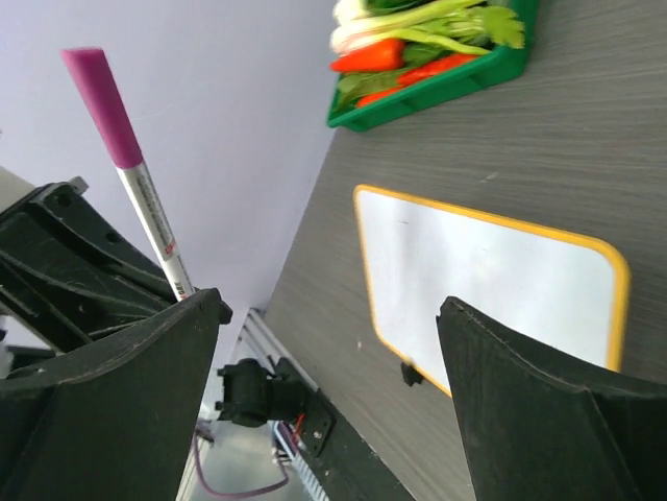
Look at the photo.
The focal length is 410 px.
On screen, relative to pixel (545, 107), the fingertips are lower.
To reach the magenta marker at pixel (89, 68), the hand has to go left.
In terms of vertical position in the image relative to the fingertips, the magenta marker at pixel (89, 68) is further up.
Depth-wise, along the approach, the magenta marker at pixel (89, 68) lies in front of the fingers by 4.2 cm.
